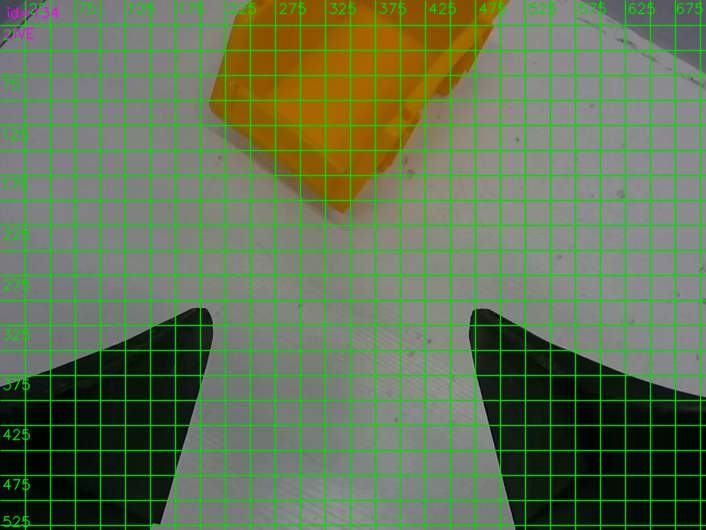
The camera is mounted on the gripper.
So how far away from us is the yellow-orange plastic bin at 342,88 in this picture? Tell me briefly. Close to 339 mm.
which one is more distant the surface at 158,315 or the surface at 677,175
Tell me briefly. the surface at 677,175
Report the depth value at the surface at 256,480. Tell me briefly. Estimated at 272 mm.
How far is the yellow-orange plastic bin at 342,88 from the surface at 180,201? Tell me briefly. approx 152 mm
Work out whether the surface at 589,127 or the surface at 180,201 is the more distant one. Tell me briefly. It's the surface at 589,127.
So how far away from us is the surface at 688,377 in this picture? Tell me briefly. That's 329 mm.
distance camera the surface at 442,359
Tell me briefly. About 305 mm.
